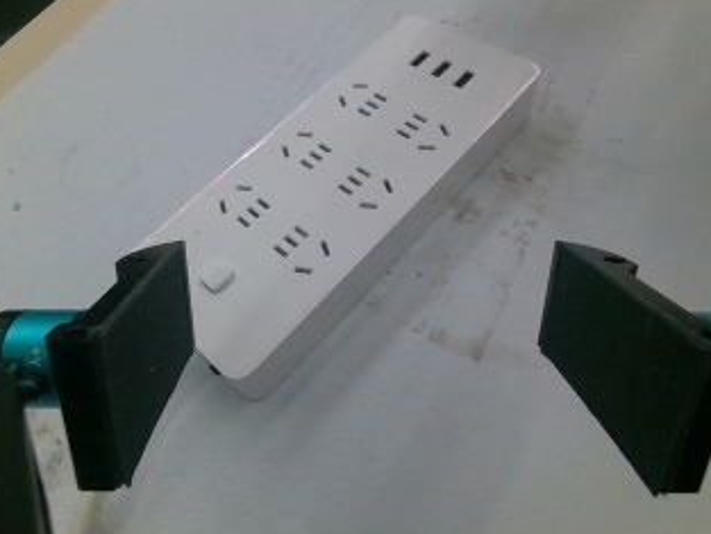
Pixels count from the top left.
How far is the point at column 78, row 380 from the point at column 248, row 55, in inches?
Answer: 12
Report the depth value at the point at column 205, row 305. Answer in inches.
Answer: 8
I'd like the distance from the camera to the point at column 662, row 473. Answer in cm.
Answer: 8
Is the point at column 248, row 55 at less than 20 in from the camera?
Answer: yes
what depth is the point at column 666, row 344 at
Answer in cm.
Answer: 8
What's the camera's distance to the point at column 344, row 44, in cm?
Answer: 33
